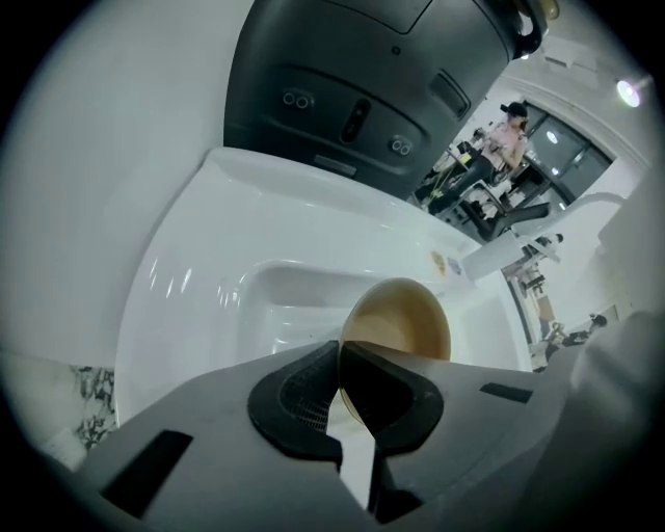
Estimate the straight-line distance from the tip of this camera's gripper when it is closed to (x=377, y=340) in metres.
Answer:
0.04

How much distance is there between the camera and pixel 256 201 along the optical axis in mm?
124

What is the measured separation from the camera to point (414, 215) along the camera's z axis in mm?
208

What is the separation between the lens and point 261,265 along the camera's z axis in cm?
10.9

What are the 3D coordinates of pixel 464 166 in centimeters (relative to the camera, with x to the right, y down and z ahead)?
(117.0, -89.4, 106.6)

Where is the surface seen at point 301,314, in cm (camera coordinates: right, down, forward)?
(-3.6, 5.1, 15.7)

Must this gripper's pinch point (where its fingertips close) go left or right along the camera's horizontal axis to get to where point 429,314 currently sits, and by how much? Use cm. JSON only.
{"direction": "right", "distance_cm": 8.0}

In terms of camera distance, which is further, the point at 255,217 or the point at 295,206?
the point at 295,206

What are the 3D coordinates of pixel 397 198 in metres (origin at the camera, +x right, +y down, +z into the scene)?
(0.081, -0.088, 0.195)

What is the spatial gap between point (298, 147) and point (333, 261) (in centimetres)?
27.7

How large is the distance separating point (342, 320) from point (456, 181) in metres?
1.76

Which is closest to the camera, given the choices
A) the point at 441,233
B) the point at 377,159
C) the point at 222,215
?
the point at 222,215

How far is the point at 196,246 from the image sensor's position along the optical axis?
0.279 feet

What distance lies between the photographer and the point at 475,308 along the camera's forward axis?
13.62 inches

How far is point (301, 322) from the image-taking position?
153 millimetres

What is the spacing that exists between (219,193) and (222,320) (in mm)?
101

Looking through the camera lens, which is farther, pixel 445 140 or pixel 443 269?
pixel 445 140

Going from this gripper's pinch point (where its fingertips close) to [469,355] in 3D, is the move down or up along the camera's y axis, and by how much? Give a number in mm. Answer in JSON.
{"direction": "down", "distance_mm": 211}

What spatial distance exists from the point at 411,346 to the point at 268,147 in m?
0.40

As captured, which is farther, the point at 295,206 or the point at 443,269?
the point at 443,269

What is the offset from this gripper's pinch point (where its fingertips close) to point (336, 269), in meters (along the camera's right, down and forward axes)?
(-0.008, -0.049, 0.030)

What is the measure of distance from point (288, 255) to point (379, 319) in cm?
9.8

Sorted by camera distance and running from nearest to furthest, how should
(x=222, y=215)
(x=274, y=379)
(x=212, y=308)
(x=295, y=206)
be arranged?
(x=274, y=379) → (x=212, y=308) → (x=222, y=215) → (x=295, y=206)

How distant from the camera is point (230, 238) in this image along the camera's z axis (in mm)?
102

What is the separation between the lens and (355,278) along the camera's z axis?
0.15 metres

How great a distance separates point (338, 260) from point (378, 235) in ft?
0.22

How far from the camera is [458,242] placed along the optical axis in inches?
10.43
